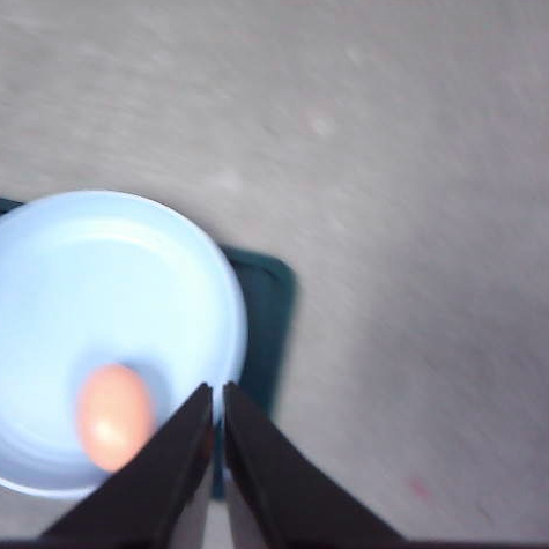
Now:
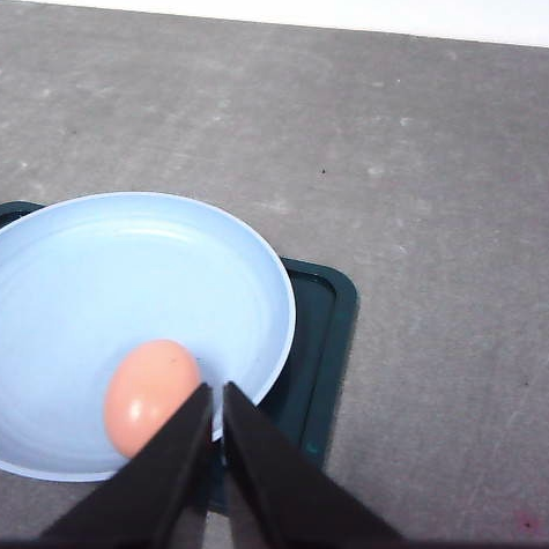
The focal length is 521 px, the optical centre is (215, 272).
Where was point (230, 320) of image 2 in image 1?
[185, 320]
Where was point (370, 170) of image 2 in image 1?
[315, 126]
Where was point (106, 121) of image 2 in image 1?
[46, 71]
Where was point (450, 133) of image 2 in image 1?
[399, 70]
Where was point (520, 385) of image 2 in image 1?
[424, 362]
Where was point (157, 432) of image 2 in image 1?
on the gripper
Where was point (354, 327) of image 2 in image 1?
[292, 314]
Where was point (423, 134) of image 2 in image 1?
[372, 73]
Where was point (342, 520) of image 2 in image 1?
on the gripper
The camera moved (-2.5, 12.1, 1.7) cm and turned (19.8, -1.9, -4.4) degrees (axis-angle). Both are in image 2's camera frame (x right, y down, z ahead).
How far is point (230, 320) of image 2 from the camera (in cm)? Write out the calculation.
In image 1: (185, 320)
Lens distortion: small
Corrected for the turn = (185, 320) rotated by (-19.8, 1.9, 4.4) degrees = (189, 513)
Shift in y = 513 - 320 = 193 px
Pixels from centre = 513 - 272 = 241 px
Depth = (focal length * move down - pixels from centre * move ahead) / shift = (521 * 12.1 - 241 * 1.7) / 193 = (6304.1 - 409.7) / 193 = 5894.4 / 193 = 30.5 cm
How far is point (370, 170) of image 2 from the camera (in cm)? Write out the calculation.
In image 1: (315, 126)
Lens distortion: small
Corrected for the turn = (315, 126) rotated by (-19.8, 1.9, 4.4) degrees = (333, 318)
Shift in y = 318 - 170 = 148 px
Pixels from centre = 318 - 272 = 46 px
Depth = (focal length * move down - pixels from centre * move ahead) / shift = (521 * 12.1 - 46 * 1.7) / 148 = (6304.1 - 78.2) / 148 = 6225.9 / 148 = 42.1 cm
